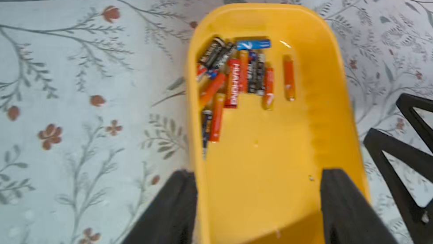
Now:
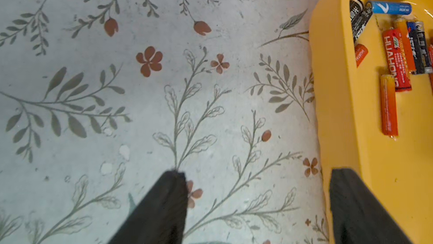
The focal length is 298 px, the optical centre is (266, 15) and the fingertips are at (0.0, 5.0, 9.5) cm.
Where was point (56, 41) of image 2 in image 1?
out of view
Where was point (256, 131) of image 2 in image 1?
[146, 177]
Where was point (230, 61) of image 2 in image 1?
[123, 124]
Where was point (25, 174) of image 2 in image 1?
out of view
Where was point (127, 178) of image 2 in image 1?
[32, 236]
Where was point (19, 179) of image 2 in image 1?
out of view
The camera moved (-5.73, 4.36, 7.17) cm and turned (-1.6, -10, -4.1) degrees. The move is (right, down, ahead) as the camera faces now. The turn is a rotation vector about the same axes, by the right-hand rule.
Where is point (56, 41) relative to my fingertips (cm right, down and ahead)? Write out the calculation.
Same point in image 1: out of view, so can't triangulate
Depth by eye ≈ 17.5 cm
Right of the camera = (x - centre x) * depth / focal length = (56 - 266) * 17.5 / 298 = -12.3 cm
Down from the camera = (y - centre y) * depth / focal length = (41 - 15) * 17.5 / 298 = 1.5 cm
From the fingertips = (right, down, depth) - fingertips = (-12.3, 1.5, 17.5) - (0.0, 5.0, 9.5) = (-12.3, -3.5, 8.0) cm
If I closed now, would that point be between the fingertips? no
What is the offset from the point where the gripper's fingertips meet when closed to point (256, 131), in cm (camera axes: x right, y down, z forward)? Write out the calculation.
Same point in image 1: (146, 177)
Lens distortion: small
Corrected for the turn = (146, 177) rotated by (1.6, 10, 4.1) degrees = (194, 151)
Disparity in x = 194 - 256 = -62 px
Pixels from centre = 194 - 266 = -72 px
Depth = (focal length * move right - pixels from centre * move ahead) / disparity = (298 * (-5.73) - (-72) * 7.17) / (-62) = (-1707.54 - (-516.24)) / (-62) = -1191.3 / (-62) = 19.2 cm
Right of the camera ≈ -0.7 cm
Down from the camera ≈ 6.9 cm
From the fingertips = (right, down, depth) - fingertips = (-0.7, 6.9, 19.2) - (0.0, 5.0, 9.5) = (-0.7, 1.9, 9.7) cm
If I closed now, would that point be between the fingertips? no
